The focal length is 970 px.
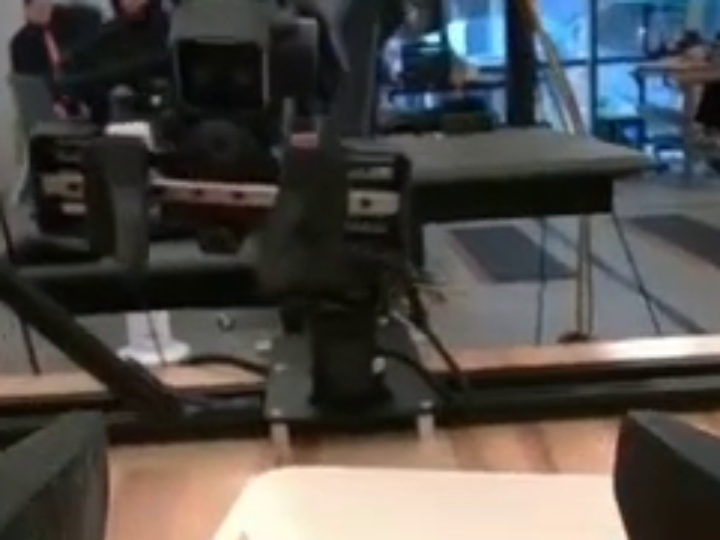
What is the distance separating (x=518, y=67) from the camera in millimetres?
1486

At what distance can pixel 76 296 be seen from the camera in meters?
1.004

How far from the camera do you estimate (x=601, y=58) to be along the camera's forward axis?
5.070 metres

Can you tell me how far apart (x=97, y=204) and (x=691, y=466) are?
404mm

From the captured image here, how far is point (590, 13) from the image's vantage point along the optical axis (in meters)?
5.028

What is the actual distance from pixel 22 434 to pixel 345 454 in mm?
245

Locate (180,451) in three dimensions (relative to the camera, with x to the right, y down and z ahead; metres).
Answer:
(-0.133, 0.134, 0.702)

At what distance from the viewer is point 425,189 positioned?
1.068 metres

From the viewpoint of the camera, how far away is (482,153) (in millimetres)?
1167

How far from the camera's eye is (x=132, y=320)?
105.2 cm

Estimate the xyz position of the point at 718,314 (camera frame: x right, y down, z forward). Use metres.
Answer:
(1.269, 0.161, 3.537)

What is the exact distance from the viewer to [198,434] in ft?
2.355

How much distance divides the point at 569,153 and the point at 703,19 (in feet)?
14.049

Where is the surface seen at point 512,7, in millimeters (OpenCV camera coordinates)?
(218, -381, 1427)

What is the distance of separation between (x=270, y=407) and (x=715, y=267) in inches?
151.47

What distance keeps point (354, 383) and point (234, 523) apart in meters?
0.307

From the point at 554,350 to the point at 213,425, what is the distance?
31.7cm

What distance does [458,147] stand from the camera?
1.241 m
